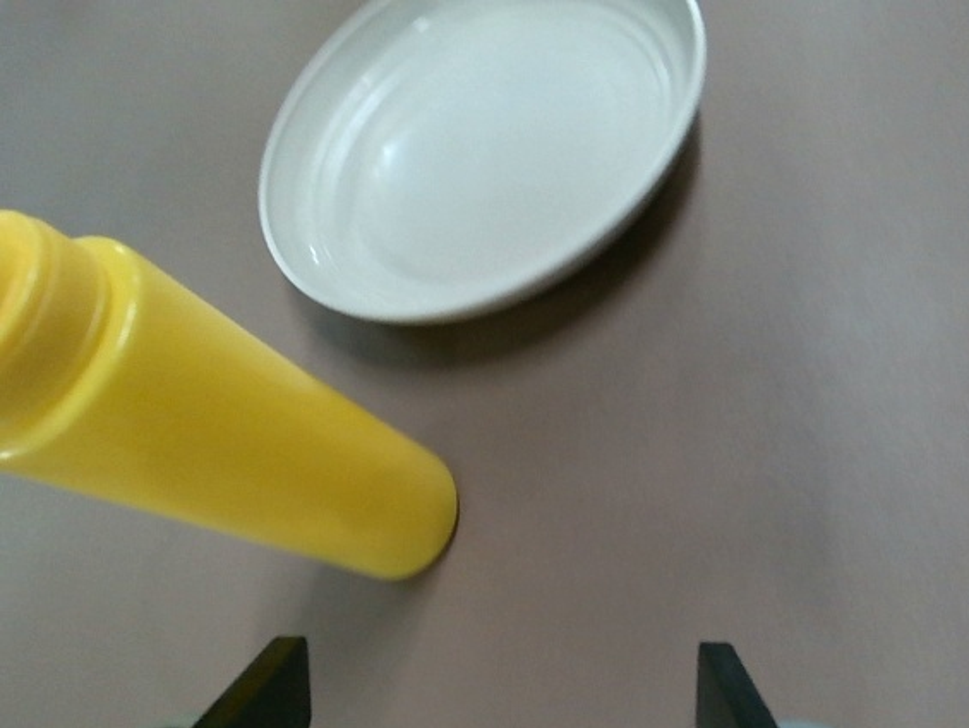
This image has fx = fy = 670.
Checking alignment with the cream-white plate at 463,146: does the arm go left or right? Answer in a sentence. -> With the gripper as reference, the cream-white plate at 463,146 sits to the left.
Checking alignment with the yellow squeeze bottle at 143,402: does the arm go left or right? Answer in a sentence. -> With the gripper as reference, the yellow squeeze bottle at 143,402 sits to the left.
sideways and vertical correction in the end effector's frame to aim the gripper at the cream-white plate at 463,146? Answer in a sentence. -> The alignment correction needed for the cream-white plate at 463,146 in the tool frame is 1.1 inches left and 6.4 inches up.
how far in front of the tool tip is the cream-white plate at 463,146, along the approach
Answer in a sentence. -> For the fingertips to be even with the cream-white plate at 463,146, the arm must advance 5.8 inches.
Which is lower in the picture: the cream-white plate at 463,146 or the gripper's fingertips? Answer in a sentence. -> The gripper's fingertips are lower in the picture.
